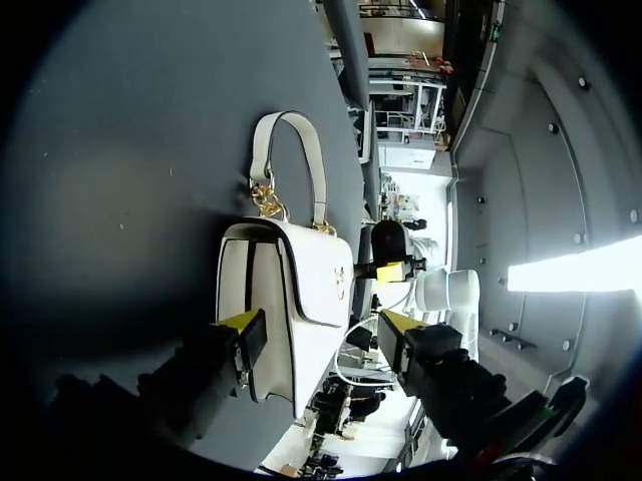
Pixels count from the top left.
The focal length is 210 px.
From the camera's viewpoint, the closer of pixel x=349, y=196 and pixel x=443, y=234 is pixel x=349, y=196.
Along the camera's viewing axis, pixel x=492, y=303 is 12 ft out.
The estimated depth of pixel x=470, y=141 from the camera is 12 ft.
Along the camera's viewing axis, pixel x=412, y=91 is 8 ft out.
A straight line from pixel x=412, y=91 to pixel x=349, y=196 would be 10 ft long.
